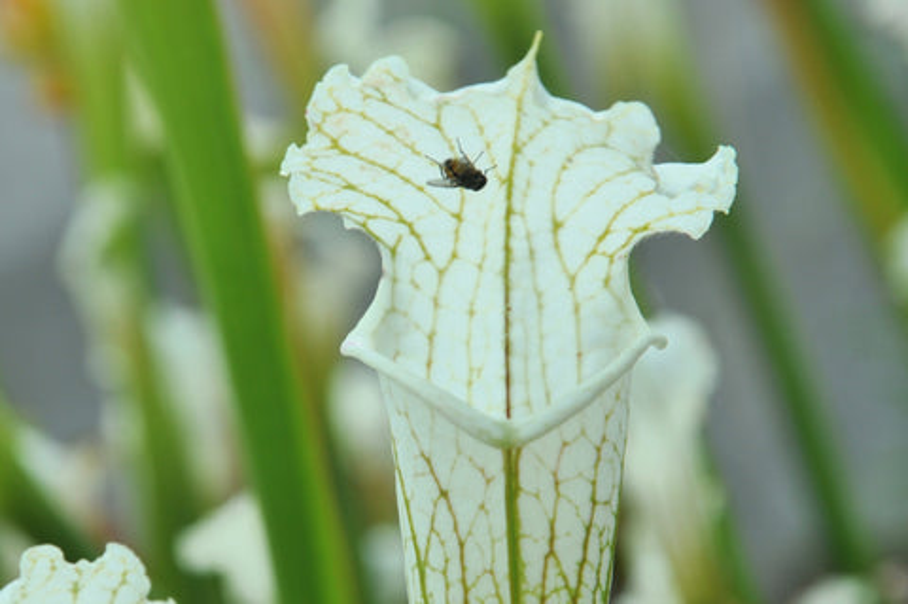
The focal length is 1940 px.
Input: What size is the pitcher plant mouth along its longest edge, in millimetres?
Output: Around 41 mm, longest side.
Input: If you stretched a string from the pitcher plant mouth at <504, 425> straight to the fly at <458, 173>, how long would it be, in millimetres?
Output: Somewhere around 33 mm.
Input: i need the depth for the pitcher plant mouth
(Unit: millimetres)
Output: The pitcher plant mouth sits about 245 mm away.
